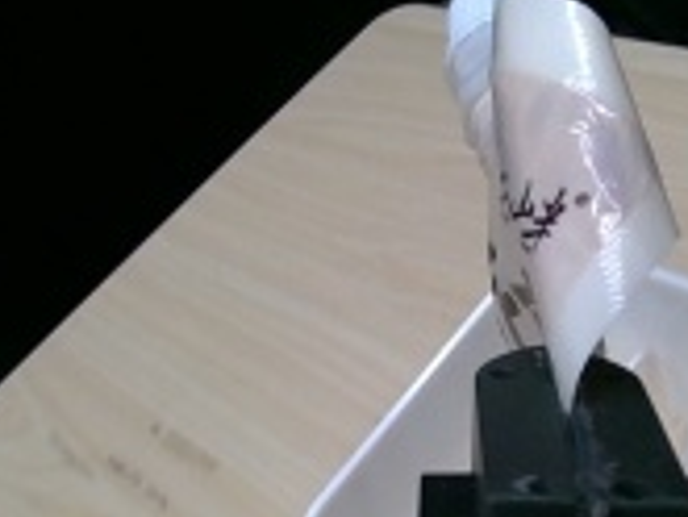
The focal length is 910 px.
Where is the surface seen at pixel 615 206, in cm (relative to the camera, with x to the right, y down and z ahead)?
(2.8, -0.5, 9.3)

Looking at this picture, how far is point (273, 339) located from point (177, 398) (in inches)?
2.11

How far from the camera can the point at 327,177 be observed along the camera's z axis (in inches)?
20.11

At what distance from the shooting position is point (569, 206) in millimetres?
95

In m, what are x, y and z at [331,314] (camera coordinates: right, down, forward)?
(-0.005, 0.028, 0.437)

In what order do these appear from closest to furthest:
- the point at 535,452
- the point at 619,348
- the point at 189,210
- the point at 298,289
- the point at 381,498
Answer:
the point at 535,452 → the point at 381,498 → the point at 619,348 → the point at 298,289 → the point at 189,210

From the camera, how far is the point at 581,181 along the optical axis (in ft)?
0.310

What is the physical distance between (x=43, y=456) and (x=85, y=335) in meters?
0.075

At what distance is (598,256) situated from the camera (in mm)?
93

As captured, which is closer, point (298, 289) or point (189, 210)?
point (298, 289)

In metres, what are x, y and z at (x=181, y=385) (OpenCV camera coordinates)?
(-0.077, 0.062, 0.447)

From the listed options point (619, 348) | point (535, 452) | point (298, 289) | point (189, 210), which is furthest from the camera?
point (189, 210)

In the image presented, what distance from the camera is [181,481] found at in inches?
16.00

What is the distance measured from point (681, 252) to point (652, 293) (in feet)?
0.411

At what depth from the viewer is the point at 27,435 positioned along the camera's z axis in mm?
473

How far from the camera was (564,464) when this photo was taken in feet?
0.257

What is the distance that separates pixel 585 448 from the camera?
81 mm

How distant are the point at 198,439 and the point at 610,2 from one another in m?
1.129

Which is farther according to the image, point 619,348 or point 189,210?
point 189,210

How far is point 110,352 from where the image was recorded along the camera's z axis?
0.489m

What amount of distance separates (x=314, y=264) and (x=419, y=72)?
0.148 metres

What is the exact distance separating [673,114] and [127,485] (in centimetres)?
31.0

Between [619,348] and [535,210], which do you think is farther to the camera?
[619,348]
